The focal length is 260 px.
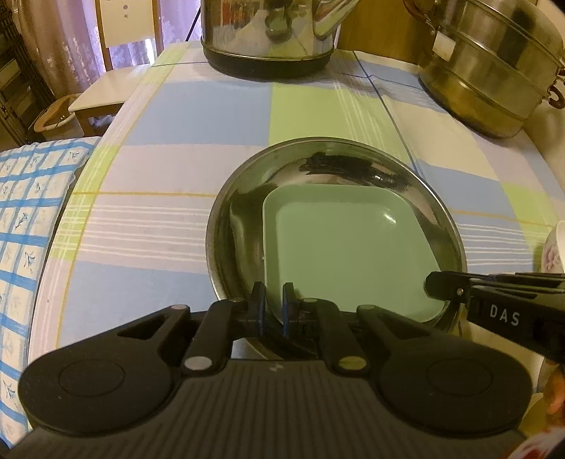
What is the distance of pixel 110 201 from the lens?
0.223 meters

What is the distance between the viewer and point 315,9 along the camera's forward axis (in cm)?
26.1

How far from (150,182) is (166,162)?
0.098 feet

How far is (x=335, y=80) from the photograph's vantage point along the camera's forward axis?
1.225ft

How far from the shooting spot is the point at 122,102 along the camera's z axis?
2.968ft

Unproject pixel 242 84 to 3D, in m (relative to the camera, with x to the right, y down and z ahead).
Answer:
(-0.049, -0.202, 0.343)

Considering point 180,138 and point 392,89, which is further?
point 392,89

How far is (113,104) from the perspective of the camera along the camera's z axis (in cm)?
90.9

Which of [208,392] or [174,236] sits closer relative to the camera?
[208,392]

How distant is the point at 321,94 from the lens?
344 millimetres

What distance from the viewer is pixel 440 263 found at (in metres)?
0.193

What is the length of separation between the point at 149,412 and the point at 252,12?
15.56 inches

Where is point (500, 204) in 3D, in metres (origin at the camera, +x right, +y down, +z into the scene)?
(0.306, -0.026, 0.261)

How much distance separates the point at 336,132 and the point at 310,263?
176 mm

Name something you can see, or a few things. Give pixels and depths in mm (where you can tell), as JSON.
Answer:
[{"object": "tiered steel steamer pot", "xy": [491, 71]}, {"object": "steel kettle", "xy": [268, 35], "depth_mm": 295}, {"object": "blue checked cushion", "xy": [28, 212]}, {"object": "green square plate", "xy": [339, 247], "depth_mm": 213}, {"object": "round steel bowl", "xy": [240, 212], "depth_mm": 201}]

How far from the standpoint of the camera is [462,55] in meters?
0.269

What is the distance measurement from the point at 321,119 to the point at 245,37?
16.2cm

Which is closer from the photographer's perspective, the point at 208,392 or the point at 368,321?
the point at 208,392
